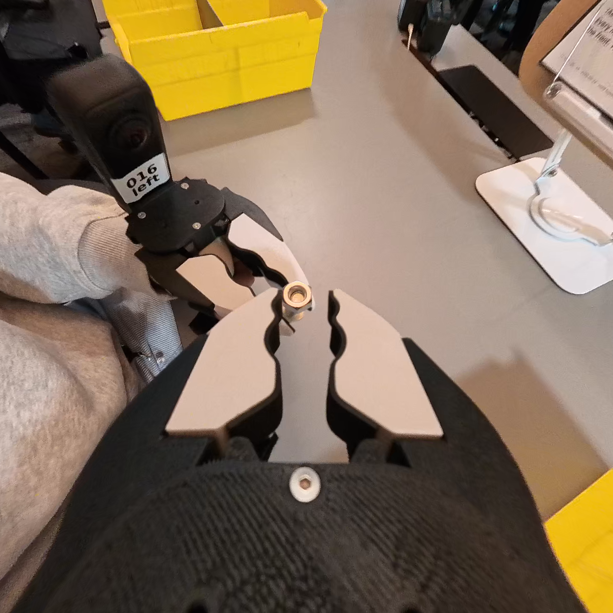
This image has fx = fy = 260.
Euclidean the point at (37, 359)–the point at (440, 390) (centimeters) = 30.5
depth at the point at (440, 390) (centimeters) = 7.5
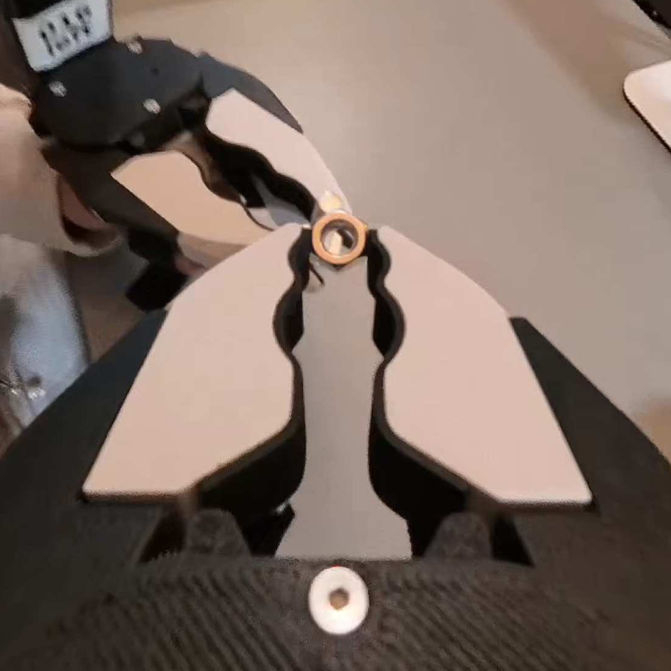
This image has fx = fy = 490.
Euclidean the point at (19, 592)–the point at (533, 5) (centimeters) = 57.5
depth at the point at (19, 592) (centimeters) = 6.0
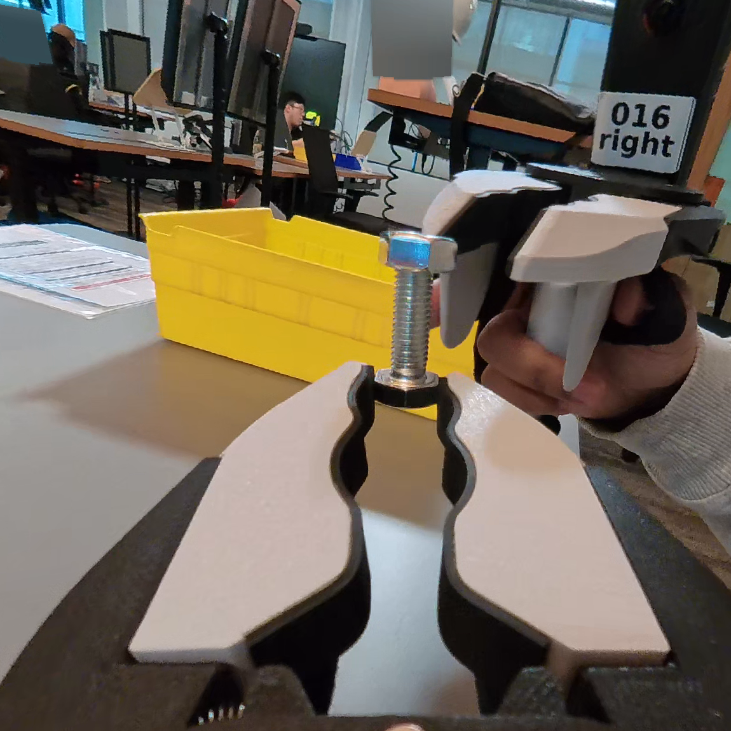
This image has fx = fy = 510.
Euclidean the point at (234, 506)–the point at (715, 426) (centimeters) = 24.9
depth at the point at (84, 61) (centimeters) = 407.8
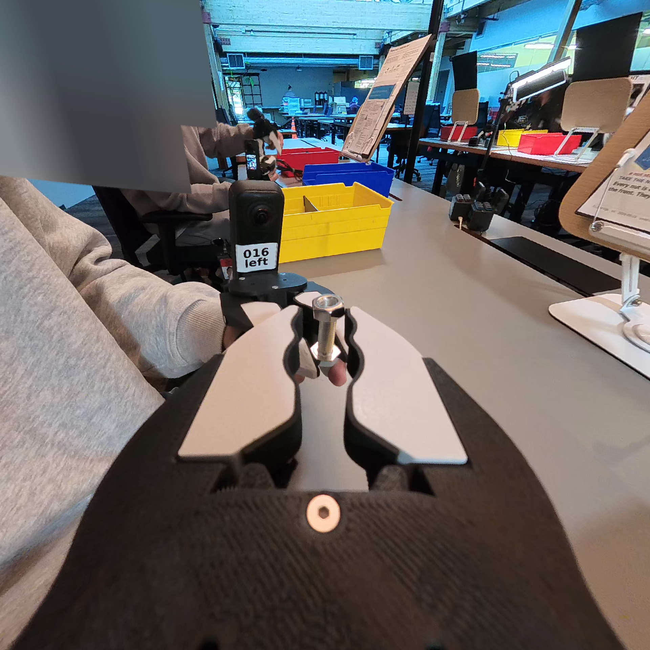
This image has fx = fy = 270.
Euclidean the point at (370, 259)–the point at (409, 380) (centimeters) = 53.6
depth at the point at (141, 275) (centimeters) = 35.4
